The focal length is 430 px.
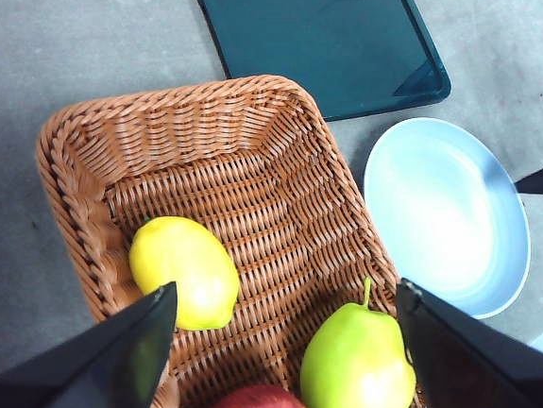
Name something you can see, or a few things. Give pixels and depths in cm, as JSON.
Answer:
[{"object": "large green fruit", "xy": [357, 371], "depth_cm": 26.3}, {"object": "basket", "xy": [65, 169], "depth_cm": 25.2}, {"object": "lemon", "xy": [184, 272], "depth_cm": 25.5}]

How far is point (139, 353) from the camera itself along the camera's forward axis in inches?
4.05

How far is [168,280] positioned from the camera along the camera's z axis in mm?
254

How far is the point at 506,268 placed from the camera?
436mm

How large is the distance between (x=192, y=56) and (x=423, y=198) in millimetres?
260

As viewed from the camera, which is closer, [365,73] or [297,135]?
[297,135]

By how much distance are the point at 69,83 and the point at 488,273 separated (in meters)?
0.419

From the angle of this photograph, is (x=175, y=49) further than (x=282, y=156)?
Yes

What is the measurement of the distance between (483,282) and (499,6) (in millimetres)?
416

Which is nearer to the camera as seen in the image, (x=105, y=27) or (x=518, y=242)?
(x=105, y=27)

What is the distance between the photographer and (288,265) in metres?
0.341

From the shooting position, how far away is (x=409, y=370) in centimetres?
27.3

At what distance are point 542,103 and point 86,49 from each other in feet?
1.814

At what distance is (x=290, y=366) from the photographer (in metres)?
0.315

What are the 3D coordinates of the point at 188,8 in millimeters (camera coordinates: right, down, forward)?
(-76, -179, 399)

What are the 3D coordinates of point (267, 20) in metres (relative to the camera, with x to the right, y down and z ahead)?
(-0.004, -0.181, 0.426)

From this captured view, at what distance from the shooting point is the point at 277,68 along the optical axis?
411 millimetres

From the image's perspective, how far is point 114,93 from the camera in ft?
1.133
